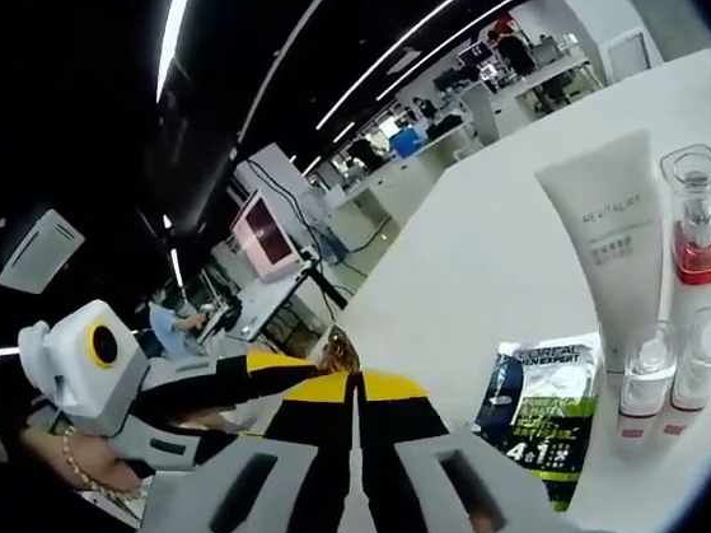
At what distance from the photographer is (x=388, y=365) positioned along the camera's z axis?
1.245 feet

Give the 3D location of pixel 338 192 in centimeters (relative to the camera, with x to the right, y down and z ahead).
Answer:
(-24.0, -106.5, 379.2)

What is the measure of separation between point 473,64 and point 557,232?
199.95 inches

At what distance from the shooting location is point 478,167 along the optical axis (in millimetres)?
799

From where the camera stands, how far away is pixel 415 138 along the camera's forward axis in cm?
258.7

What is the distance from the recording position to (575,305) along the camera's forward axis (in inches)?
8.35

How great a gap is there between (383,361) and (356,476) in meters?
0.186

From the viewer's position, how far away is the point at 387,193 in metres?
2.896

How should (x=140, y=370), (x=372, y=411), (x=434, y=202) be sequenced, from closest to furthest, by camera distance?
(x=372, y=411) → (x=140, y=370) → (x=434, y=202)

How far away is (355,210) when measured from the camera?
151.61 inches

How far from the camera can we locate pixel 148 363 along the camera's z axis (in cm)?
14.6

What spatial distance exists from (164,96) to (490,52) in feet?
16.625

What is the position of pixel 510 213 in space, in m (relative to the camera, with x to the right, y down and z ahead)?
(0.301, -0.100, 0.452)

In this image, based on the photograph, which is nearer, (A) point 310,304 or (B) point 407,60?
(A) point 310,304

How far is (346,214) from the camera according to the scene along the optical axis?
382.7cm

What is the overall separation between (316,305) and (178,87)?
176.9 centimetres

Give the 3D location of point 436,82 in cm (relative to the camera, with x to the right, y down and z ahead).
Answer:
(161.2, -360.8, 421.5)

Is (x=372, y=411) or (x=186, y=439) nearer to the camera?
(x=372, y=411)

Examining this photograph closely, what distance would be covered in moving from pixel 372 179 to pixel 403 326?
10.306ft

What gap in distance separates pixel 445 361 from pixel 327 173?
547.2 cm

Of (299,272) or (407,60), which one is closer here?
(299,272)

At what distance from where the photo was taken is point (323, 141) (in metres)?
5.131

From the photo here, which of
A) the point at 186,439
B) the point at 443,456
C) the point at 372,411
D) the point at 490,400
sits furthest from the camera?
the point at 490,400
